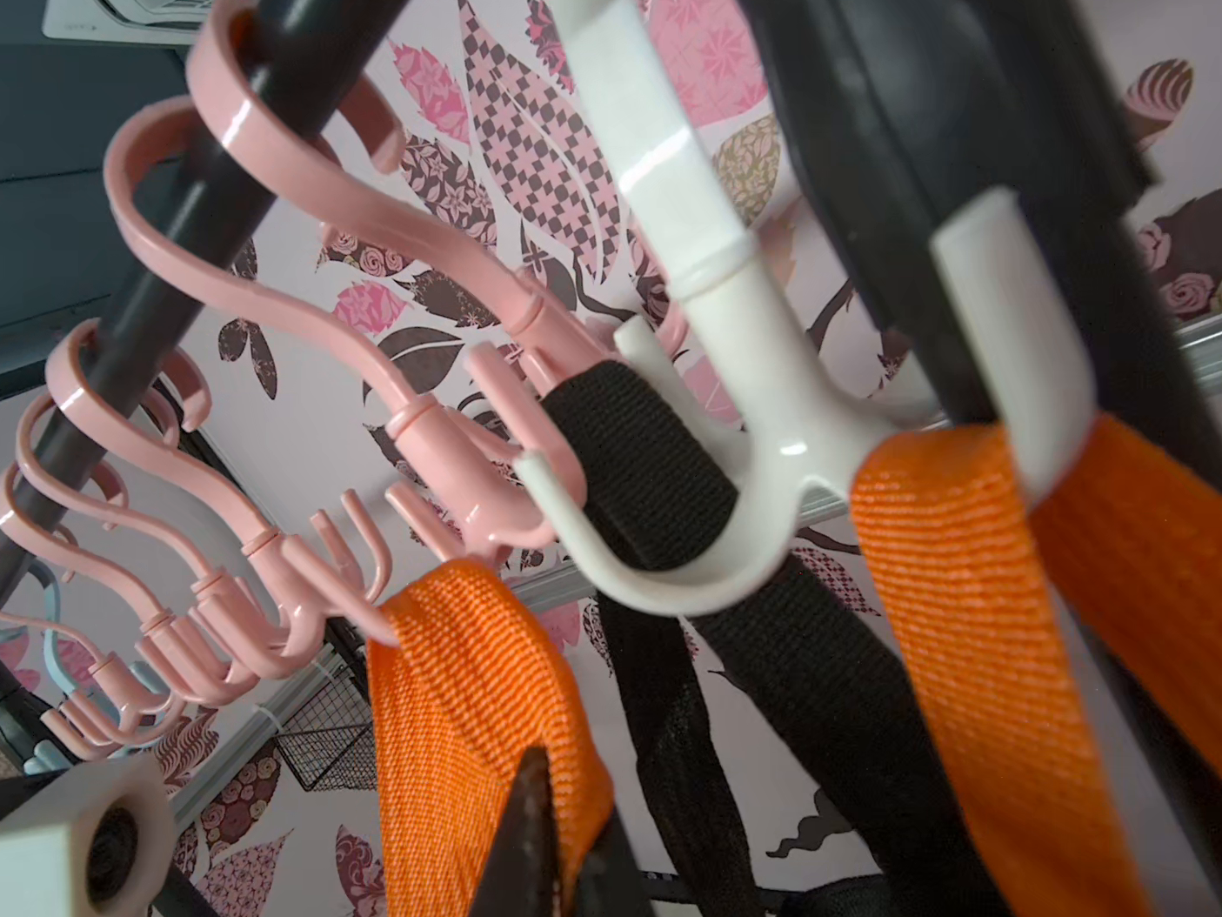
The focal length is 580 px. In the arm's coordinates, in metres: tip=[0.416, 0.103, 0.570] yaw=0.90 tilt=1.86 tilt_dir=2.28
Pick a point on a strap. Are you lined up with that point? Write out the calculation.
Strap: pixel (1198, 590)
Going straight down, the gripper lands at: (563, 779)
Error right in the picture ≈ 0.087 m
Error up in the picture ≈ -0.016 m (measured in the arm's xy plane; from this camera angle, the point appears above the landing spot)
Picture right, in the arm's axes = (cos(yaw), sin(yaw)) = (cos(0.90), sin(0.90)) = (0.622, 0.783)
Picture up, in the arm's axes = (-sin(yaw), cos(yaw)) = (-0.783, 0.622)
Move = error right × picture right + error up × picture up = 0.087 × (0.622, 0.783) + (-0.016) × (-0.783, 0.622) = (0.067, 0.058) m
Target = tip + move = (0.416, 0.103) + (0.067, 0.058) = (0.483, 0.161) m
Length of the move = √(0.067² + 0.058²) = 0.089 m
Lined up (within 0.02 m)? 0.089 ≥ 0.02, so no
